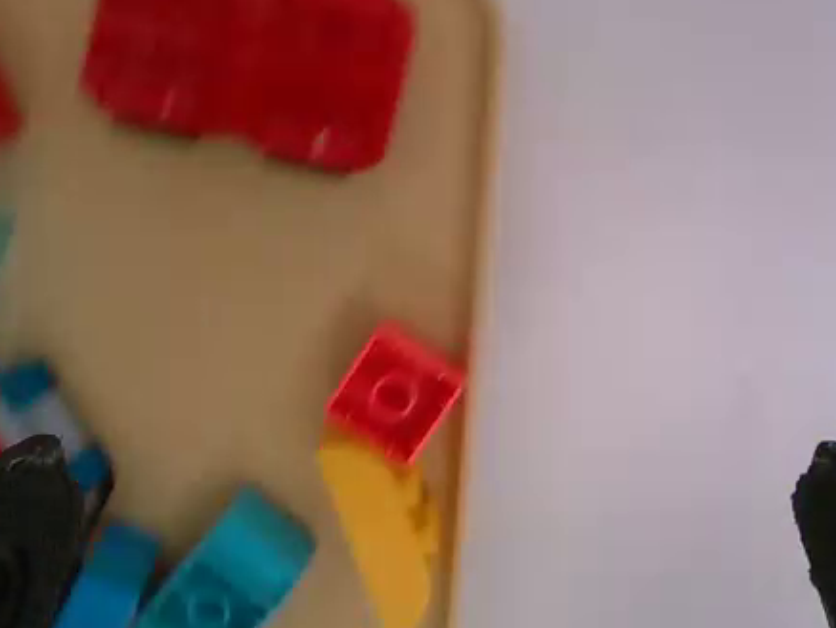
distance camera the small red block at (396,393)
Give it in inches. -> 9.1 inches
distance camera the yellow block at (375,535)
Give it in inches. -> 8.7 inches
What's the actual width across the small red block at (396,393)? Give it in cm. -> 3.3 centimetres
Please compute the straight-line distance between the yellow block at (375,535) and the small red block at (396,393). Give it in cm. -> 4.2 centimetres
